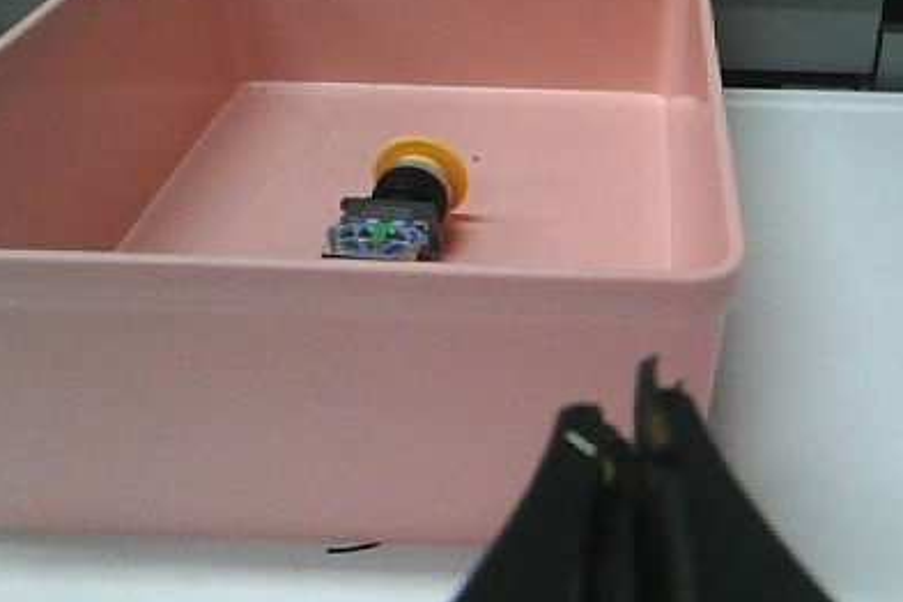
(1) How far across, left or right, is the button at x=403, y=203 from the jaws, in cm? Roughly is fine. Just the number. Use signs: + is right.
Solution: -8
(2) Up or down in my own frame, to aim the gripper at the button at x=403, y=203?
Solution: down
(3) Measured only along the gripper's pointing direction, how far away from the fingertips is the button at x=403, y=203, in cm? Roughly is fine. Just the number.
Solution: 29
